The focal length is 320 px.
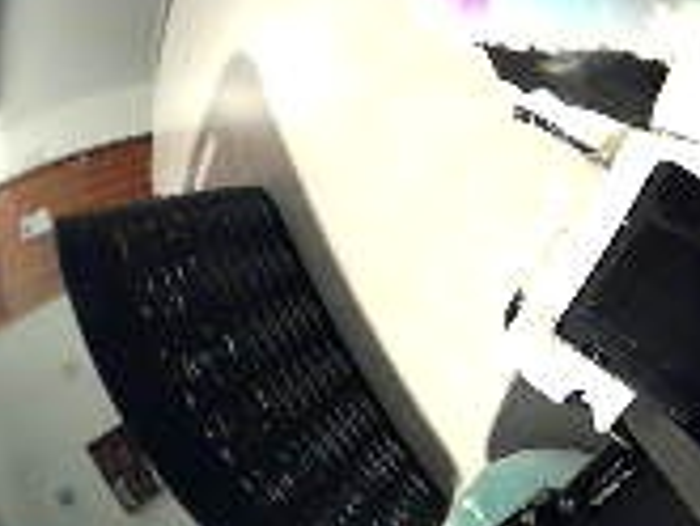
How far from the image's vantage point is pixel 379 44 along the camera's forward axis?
12.1 centimetres

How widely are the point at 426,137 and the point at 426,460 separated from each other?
215mm

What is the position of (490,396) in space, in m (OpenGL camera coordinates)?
(0.065, -0.068, -0.140)

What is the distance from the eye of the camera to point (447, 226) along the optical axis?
12.6 centimetres

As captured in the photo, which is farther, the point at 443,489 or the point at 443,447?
the point at 443,489

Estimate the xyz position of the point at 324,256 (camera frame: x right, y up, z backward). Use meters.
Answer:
(-0.016, 0.004, -0.202)

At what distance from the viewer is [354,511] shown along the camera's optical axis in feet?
0.574

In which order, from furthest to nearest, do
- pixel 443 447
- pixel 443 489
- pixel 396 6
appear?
pixel 443 489 → pixel 443 447 → pixel 396 6

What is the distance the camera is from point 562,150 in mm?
81

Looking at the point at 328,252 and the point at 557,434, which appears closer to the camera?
the point at 557,434

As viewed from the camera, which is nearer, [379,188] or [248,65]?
[379,188]

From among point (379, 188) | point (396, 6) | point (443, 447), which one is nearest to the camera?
point (396, 6)

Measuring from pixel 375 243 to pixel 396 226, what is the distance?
0.019 metres

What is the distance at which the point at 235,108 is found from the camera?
23.6cm

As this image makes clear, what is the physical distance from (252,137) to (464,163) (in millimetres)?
171

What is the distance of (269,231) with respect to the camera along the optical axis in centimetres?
21.7

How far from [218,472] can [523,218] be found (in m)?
0.187

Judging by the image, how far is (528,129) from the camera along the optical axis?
8.7 centimetres

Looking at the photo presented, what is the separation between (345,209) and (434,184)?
0.197 ft

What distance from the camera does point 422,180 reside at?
0.418 ft

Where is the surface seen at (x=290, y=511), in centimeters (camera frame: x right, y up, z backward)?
(-4.4, -13.7, -15.8)

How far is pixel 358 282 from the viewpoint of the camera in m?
0.184

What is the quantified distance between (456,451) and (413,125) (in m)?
0.191
